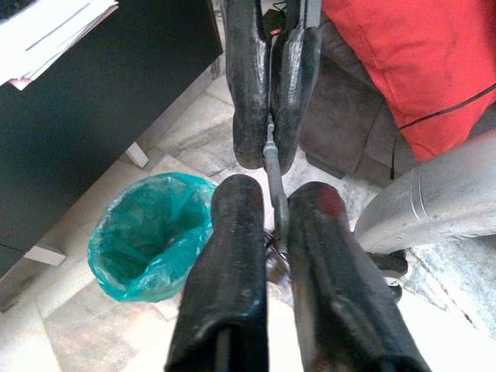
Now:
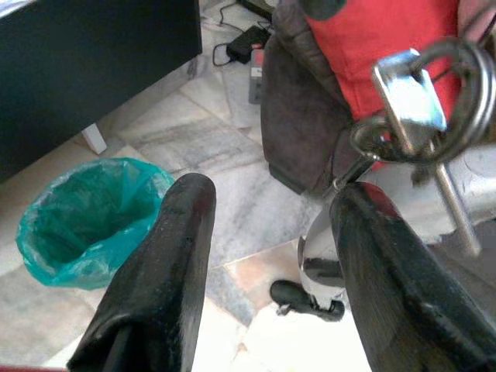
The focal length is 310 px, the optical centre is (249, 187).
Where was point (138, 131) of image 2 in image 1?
[174, 139]
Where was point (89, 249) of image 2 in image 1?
[151, 264]
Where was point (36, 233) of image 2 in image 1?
[103, 255]
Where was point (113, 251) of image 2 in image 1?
[171, 263]
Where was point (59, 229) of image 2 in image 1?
[121, 247]
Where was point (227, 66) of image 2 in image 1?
hidden
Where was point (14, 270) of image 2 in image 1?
[88, 284]
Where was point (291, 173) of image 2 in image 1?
[329, 160]
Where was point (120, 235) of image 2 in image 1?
[175, 247]
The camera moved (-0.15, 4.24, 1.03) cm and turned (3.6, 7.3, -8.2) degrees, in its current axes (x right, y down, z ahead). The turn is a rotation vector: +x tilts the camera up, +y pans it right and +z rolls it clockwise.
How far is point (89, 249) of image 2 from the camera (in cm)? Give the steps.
Match in image 1: (151, 264)
Lens distortion: small
With the camera's turn undone = (151, 264) rotated by (-3.6, -7.3, 8.2) degrees = (91, 271)
Disparity in y = 271 - 249 = 22 px
Pixels from centre = 271 - 187 = 84 px
Depth = (focal length × move down - pixels from centre × move ahead) / disparity = (310 × 4.24 - 84 × 1.03) / 22 = (1314.4 - 86.52) / 22 = 1227.88 / 22 = 55.8 cm
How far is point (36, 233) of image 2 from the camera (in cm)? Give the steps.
Match in image 1: (103, 255)
Lens distortion: small
With the camera's turn undone = (103, 255) rotated by (-3.6, -7.3, 8.2) degrees = (38, 255)
Disparity in y = 255 - 233 = 22 px
Pixels from centre = 255 - 187 = 68 px
Depth = (focal length × move down - pixels from centre × move ahead) / disparity = (310 × 4.24 - 68 × 1.03) / 22 = (1314.4 - 70.04) / 22 = 1244.36 / 22 = 56.6 cm
